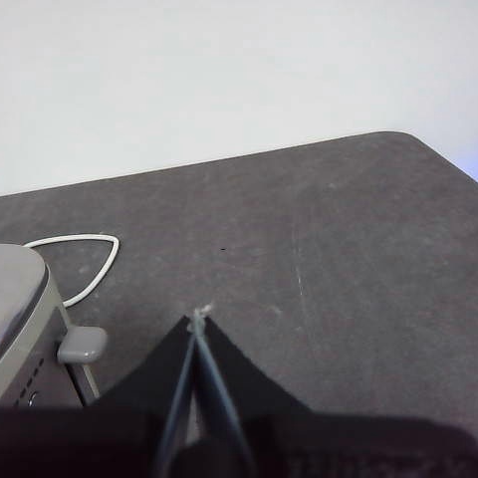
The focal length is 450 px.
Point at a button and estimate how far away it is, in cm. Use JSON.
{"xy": [82, 345], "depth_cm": 29.5}
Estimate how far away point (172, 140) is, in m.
0.79
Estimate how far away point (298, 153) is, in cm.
78.9
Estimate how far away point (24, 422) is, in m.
0.06
